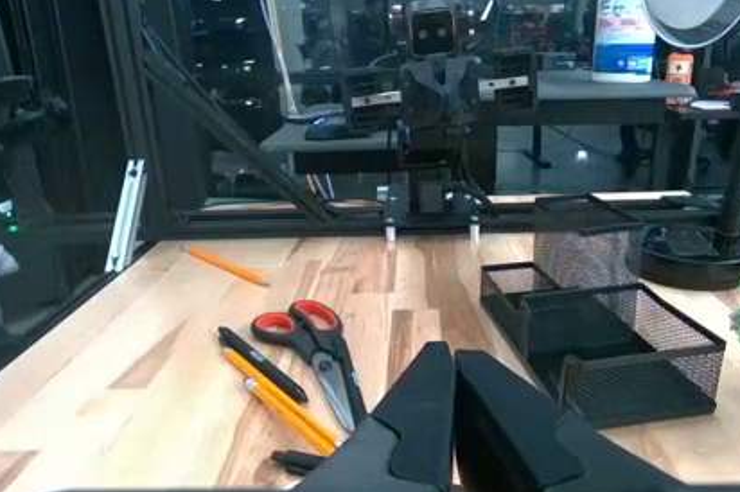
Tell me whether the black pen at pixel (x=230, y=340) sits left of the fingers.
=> yes
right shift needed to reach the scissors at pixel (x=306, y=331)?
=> no
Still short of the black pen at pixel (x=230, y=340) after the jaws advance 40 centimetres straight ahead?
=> no
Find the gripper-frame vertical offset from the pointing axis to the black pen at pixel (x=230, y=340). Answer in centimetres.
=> down by 17.4 centimetres
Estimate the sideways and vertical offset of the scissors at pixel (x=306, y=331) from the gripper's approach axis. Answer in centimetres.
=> left by 9.3 centimetres, then down by 17.4 centimetres
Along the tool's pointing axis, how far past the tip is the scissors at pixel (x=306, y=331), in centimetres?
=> 35.4 centimetres
